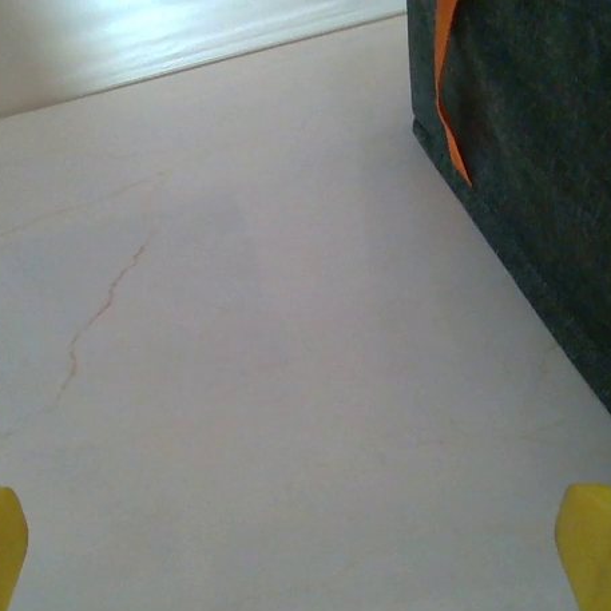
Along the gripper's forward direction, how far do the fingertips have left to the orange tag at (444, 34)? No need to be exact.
approx. 0.16 metres
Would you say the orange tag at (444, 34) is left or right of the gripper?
right
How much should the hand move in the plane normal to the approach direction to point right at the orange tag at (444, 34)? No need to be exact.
right: 0.06 metres, then up: 0.08 metres
